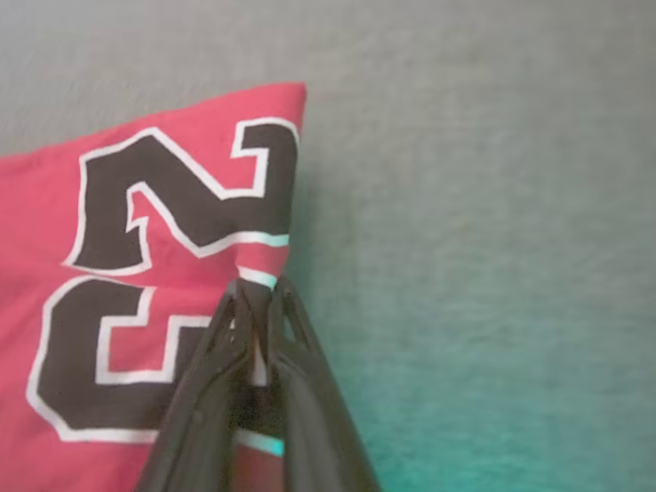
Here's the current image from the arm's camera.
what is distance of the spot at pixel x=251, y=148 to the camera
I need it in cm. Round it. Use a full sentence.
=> The depth of the spot at pixel x=251, y=148 is 11 centimetres.
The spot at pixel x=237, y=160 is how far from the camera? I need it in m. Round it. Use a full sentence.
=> The distance from the camera to the spot at pixel x=237, y=160 is 0.12 metres.
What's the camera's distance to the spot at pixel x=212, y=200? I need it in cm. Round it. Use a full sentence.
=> Along the camera's viewing axis, the spot at pixel x=212, y=200 is 11 centimetres out.
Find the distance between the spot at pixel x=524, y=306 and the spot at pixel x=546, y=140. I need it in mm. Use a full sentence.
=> The spot at pixel x=524, y=306 and the spot at pixel x=546, y=140 sit about 49 millimetres from each other.
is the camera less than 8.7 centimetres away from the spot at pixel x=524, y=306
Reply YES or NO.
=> NO
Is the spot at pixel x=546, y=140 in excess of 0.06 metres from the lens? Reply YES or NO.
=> YES
